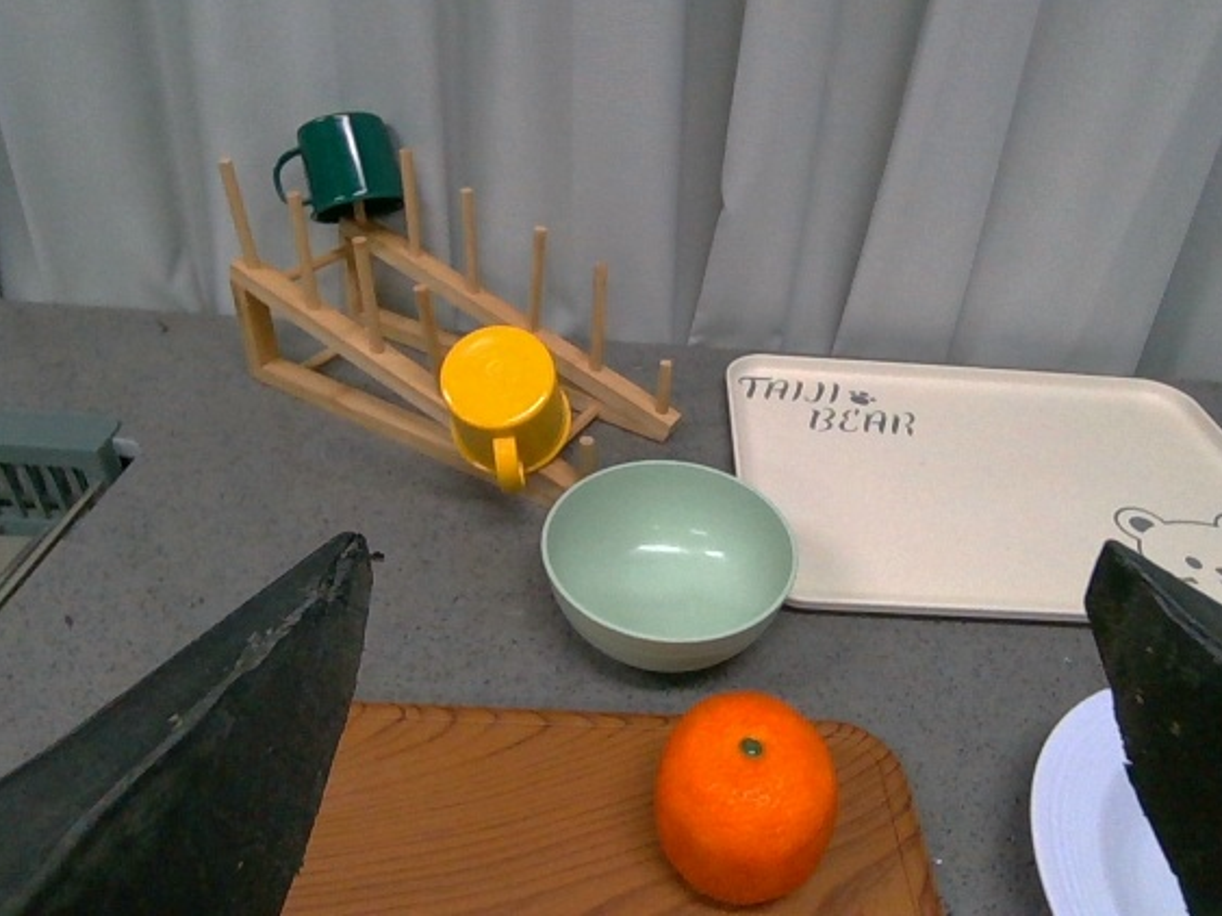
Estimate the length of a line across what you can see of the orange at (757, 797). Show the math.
True span ≈ 6.9 cm
Edge pixels: (656, 797), (836, 797)
Apparent span = 836 - 656 = 180 px
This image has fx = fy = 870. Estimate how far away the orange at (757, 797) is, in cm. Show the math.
Depth = focal length × true span / apparent span = 870 × 6.9 / 180 = 33.4 cm
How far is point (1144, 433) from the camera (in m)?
0.694
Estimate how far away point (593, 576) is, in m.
0.488
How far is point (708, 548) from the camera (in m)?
0.513
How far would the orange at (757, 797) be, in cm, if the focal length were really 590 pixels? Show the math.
Depth = focal length × true span / apparent span = 590 × 6.9 / 180 = 22.6 cm
